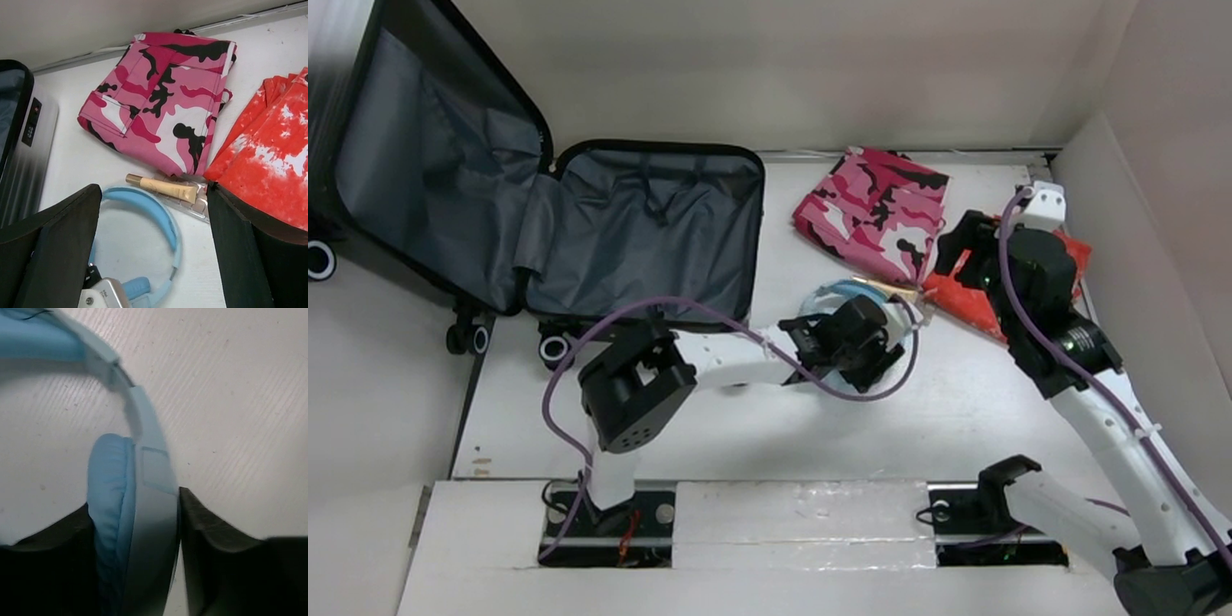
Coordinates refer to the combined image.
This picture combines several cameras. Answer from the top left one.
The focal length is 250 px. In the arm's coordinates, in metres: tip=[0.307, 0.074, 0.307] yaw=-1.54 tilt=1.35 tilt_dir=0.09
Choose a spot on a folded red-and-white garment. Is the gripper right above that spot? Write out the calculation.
Folded red-and-white garment: pixel (302, 154)
Spot straight below the gripper: (206, 248)
Gap right in the image ≈ 0.160 m
Gap up in the image ≈ 0.123 m
Image right, in the arm's axes = (cos(yaw), sin(yaw)) = (cos(-1.54), sin(-1.54)) = (0.031, -1.000)
Image up, in the arm's axes = (-sin(yaw), cos(yaw)) = (1.000, 0.031)
Move = gap right × image right + gap up × image up = 0.160 × (0.031, -1.000) + 0.123 × (1.000, 0.031) = (0.128, -0.156) m
Target = tip + move = (0.307, 0.074) + (0.128, -0.156) = (0.435, -0.082) m
Distance to move = √(0.128² + (-0.156)²) = 0.202 m
Lined up (within 0.02 m)? 0.202 ≥ 0.02, so no
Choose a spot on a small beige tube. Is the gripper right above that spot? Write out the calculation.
Small beige tube: pixel (164, 188)
Spot straight below the gripper: (206, 248)
Gap right in the image ≈ -0.058 m
Gap up in the image ≈ 0.094 m
Image right, in the arm's axes = (cos(yaw), sin(yaw)) = (cos(-1.54), sin(-1.54)) = (0.031, -1.000)
Image up, in the arm's axes = (-sin(yaw), cos(yaw)) = (1.000, 0.031)
Move = gap right × image right + gap up × image up = -0.058 × (0.031, -1.000) + 0.094 × (1.000, 0.031) = (0.092, 0.061) m
Target = tip + move = (0.307, 0.074) + (0.092, 0.061) = (0.399, 0.135) m
Distance to move = √(0.092² + 0.061²) = 0.110 m
Lined up (within 0.02 m)? 0.110 ≥ 0.02, so no
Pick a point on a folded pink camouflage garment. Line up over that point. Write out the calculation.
Folded pink camouflage garment: pixel (161, 96)
Spot straight below the gripper: (206, 248)
Gap right in the image ≈ -0.059 m
Gap up in the image ≈ 0.277 m
Image right, in the arm's axes = (cos(yaw), sin(yaw)) = (cos(-1.54), sin(-1.54)) = (0.031, -1.000)
Image up, in the arm's axes = (-sin(yaw), cos(yaw)) = (1.000, 0.031)
Move = gap right × image right + gap up × image up = -0.059 × (0.031, -1.000) + 0.277 × (1.000, 0.031) = (0.275, 0.068) m
Target = tip + move = (0.307, 0.074) + (0.275, 0.068) = (0.582, 0.142) m
Distance to move = √(0.275² + 0.068²) = 0.283 m
Lined up already (within 0.02 m)? 0.283 ≥ 0.02, so no
